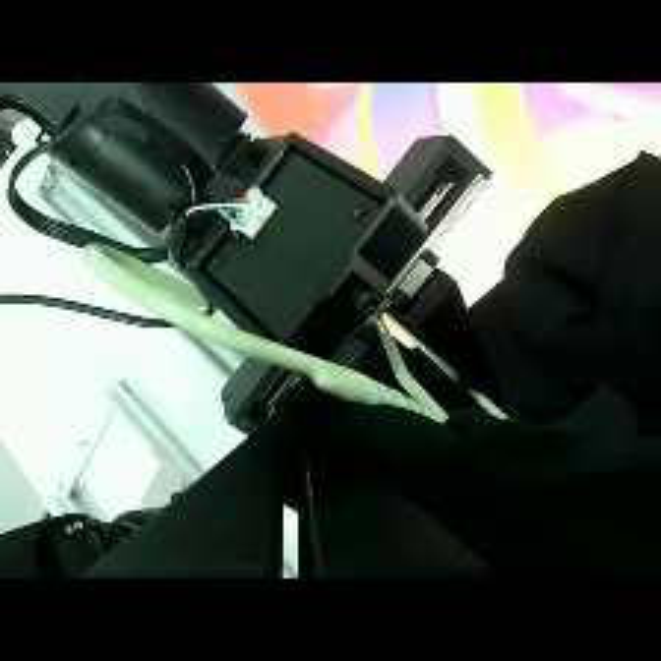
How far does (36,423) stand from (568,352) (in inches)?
23.96

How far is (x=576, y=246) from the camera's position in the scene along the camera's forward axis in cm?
38.0

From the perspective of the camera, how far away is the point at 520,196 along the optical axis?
44.7 cm

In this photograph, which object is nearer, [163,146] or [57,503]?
[163,146]

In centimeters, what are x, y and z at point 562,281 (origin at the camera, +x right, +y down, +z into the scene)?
(15.8, -4.8, 38.8)

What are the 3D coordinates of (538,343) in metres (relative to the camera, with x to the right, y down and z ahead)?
(0.146, -0.012, 0.394)

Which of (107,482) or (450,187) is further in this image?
(107,482)

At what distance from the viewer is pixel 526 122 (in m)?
0.449

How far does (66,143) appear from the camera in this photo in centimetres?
26.3

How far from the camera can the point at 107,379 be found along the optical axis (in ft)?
2.317

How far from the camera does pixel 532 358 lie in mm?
399

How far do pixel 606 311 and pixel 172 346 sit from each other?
0.401m

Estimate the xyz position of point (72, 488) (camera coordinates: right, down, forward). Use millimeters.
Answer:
(-229, 132, 723)

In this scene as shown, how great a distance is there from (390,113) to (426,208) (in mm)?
303

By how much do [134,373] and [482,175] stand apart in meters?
0.502

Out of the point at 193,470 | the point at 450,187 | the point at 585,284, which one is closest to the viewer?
the point at 450,187

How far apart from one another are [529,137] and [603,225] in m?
0.104

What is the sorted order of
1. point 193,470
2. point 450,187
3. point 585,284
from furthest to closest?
point 193,470
point 585,284
point 450,187

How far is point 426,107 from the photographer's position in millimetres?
497

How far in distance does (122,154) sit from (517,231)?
0.284 meters

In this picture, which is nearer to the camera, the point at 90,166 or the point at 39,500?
the point at 90,166

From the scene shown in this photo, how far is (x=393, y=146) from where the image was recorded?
1.678ft

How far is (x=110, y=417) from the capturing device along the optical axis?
68.9 cm
